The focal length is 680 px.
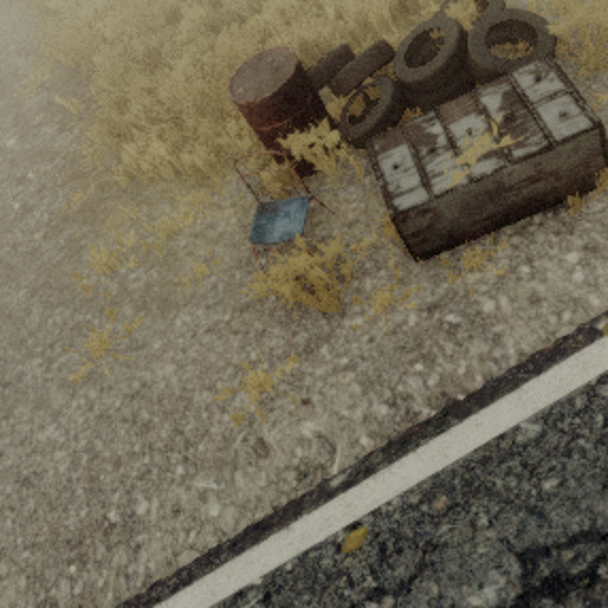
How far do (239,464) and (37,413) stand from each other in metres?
1.97

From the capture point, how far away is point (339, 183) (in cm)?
520

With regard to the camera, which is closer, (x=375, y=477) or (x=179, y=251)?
(x=375, y=477)

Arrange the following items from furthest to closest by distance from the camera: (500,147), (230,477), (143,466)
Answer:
1. (143,466)
2. (230,477)
3. (500,147)

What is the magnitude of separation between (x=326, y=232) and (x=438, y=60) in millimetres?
1491

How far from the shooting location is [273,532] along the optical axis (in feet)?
12.6

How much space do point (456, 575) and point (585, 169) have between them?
2.38 meters

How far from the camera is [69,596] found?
171 inches

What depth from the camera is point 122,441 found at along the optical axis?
4.82 meters

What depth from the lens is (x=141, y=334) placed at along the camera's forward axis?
17.4 ft

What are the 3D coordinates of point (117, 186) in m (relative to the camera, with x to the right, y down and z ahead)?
(-1.91, -1.23, 6.83)

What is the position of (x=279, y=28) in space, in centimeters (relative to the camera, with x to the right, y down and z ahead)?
(-24, -266, 627)

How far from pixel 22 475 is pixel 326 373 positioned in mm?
2431

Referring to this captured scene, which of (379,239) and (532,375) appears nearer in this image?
(532,375)

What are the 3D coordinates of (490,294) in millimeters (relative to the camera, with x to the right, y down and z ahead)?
(1116, -77, 4135)

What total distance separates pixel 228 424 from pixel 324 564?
47.5 inches

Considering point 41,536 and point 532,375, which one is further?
point 41,536

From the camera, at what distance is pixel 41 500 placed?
4868 millimetres

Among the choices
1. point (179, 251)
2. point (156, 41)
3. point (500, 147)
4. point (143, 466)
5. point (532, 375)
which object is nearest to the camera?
point (532, 375)

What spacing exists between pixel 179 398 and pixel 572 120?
3.10 m

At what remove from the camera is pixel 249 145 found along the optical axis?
5317 millimetres

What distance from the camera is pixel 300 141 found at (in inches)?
195

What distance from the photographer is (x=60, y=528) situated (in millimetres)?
4670
